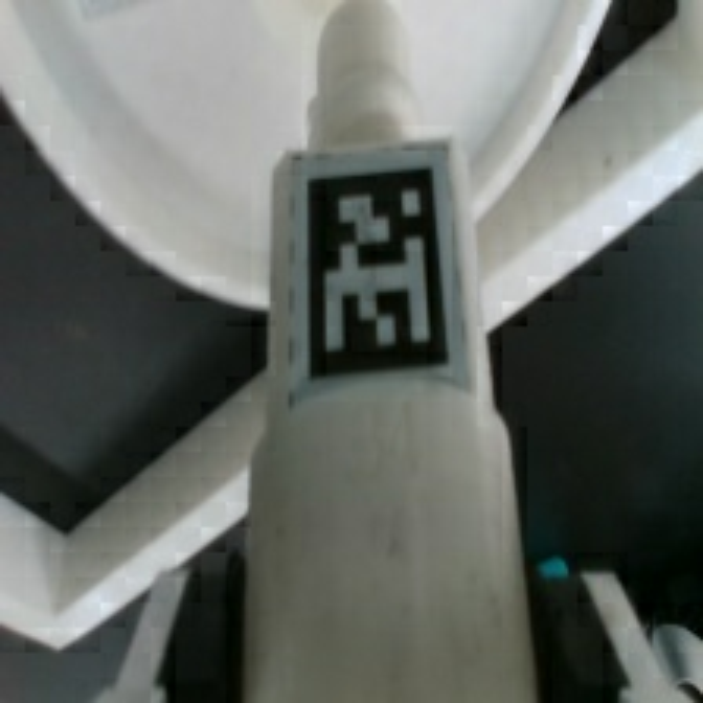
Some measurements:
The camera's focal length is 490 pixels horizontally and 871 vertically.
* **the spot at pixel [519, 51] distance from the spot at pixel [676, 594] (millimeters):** 458
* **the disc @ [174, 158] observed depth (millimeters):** 191
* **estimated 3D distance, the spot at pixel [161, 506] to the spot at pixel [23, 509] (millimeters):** 86
